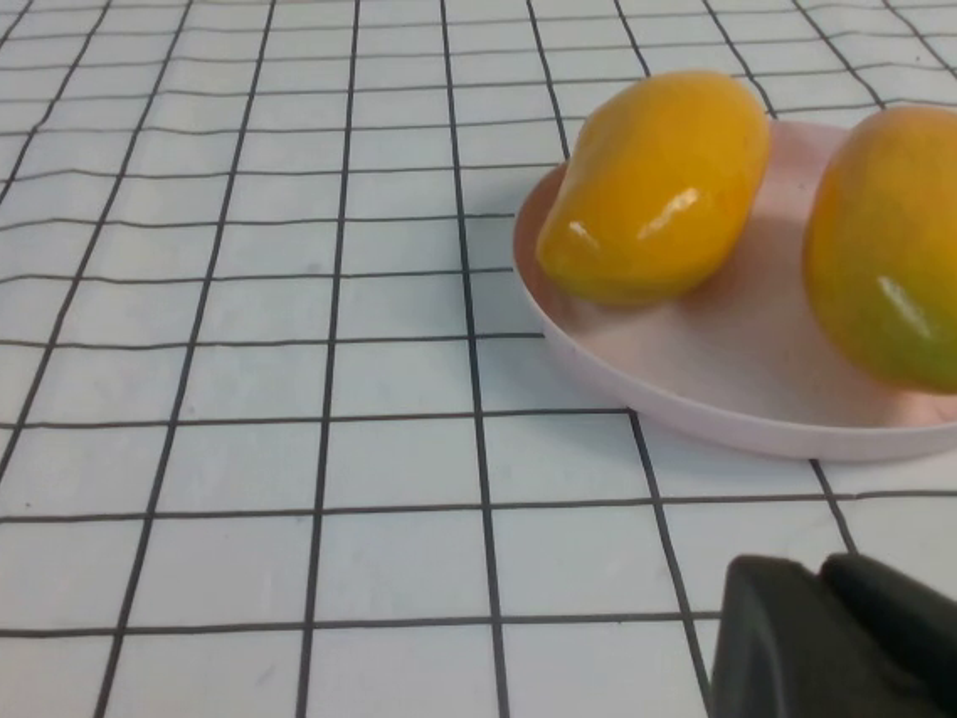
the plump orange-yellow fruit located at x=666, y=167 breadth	61 millimetres
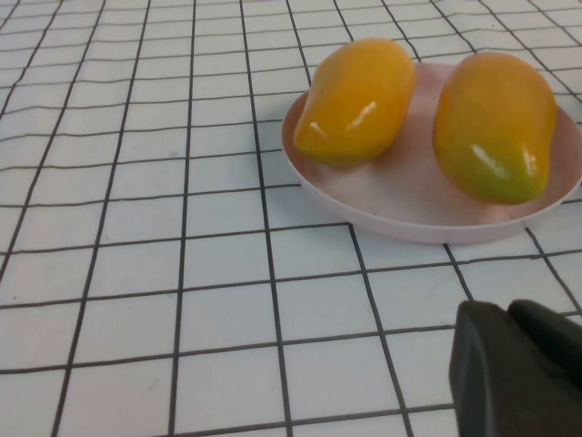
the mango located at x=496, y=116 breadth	64 millimetres
